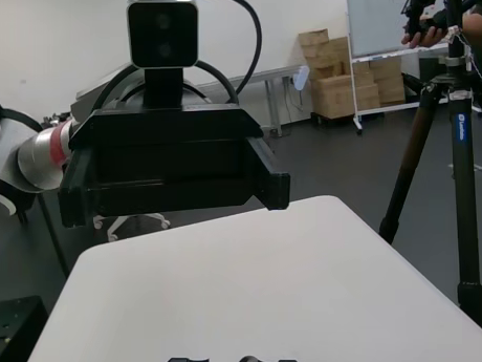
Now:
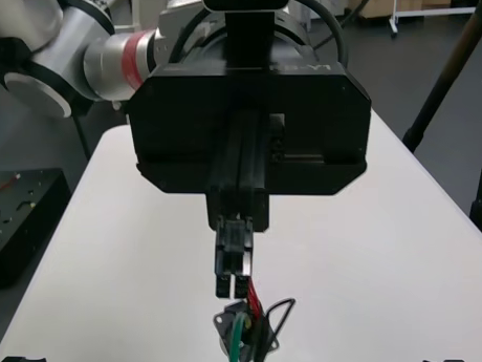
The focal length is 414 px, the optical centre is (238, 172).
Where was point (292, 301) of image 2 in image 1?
out of view
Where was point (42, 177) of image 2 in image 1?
[19, 308]
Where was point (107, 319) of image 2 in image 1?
out of view
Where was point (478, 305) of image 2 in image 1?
out of view
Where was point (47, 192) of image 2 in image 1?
[24, 323]
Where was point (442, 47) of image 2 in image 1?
[406, 138]
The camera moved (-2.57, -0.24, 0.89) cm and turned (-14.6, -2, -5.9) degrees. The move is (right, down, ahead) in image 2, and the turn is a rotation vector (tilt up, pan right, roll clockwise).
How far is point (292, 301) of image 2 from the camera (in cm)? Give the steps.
Same point in image 1: out of view, so can't triangulate
Depth ≈ 56.5 cm
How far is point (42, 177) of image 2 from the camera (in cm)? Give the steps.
Same point in image 1: (19, 308)
Lens distortion: small
Corrected for the turn = (19, 308) rotated by (14.6, 2, 5.9) degrees = (39, 176)
Shift in x = 39 − 42 = -3 px, too small to triangulate
Depth ≈ 215.1 cm
